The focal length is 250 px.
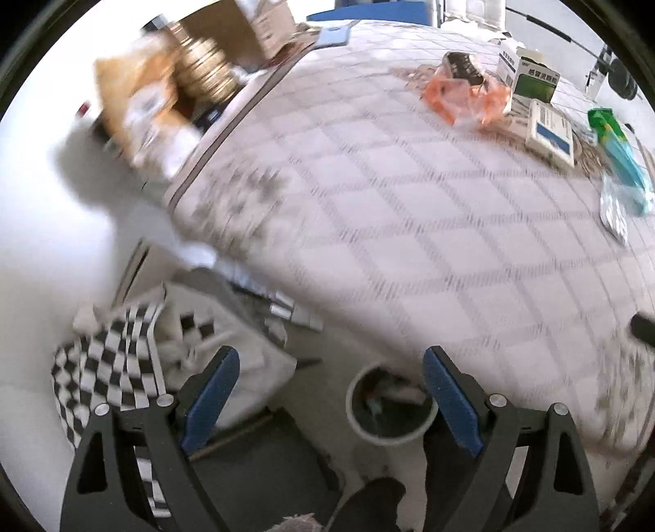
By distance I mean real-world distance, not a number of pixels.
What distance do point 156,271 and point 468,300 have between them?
28.69 inches

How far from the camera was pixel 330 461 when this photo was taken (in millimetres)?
797

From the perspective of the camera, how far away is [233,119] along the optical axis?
0.326 m

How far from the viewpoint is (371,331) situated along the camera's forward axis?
202 mm

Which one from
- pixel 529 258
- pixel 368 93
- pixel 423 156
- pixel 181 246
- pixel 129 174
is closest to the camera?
pixel 529 258

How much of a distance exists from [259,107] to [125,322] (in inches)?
21.34

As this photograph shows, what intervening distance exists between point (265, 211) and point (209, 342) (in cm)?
35.8

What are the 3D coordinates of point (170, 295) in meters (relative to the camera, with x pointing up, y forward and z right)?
(-0.038, 0.510, -0.376)

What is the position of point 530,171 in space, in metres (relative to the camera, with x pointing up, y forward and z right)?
(0.121, 0.194, 0.225)

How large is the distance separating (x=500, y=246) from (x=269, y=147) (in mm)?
285

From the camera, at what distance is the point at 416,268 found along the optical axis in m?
0.201

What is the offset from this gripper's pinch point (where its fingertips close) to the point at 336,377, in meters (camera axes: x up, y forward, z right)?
(-0.337, 0.766, 0.027)

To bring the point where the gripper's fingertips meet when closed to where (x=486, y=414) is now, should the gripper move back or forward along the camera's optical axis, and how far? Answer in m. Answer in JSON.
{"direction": "back", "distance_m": 0.069}

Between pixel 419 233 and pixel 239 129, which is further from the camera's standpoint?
pixel 239 129

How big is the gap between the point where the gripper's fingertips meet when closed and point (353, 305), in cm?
8.0

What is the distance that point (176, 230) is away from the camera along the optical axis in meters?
0.317

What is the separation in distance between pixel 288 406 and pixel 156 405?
0.968 meters

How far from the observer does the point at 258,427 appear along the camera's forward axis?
71.3cm

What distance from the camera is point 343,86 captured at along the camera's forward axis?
291mm

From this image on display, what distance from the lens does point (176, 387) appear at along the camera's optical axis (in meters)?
0.460

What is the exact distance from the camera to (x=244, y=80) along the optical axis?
0.337 meters

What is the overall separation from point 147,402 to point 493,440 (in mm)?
605

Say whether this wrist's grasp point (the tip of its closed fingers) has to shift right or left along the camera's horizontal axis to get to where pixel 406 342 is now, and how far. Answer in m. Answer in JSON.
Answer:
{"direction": "right", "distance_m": 0.061}

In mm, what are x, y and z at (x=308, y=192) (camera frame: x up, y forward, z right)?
(89, 247, -21)

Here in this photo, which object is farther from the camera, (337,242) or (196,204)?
(196,204)

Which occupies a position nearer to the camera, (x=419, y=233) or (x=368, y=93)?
(x=419, y=233)

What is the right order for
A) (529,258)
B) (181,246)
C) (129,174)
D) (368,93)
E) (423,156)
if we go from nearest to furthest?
1. (529,258)
2. (423,156)
3. (368,93)
4. (129,174)
5. (181,246)
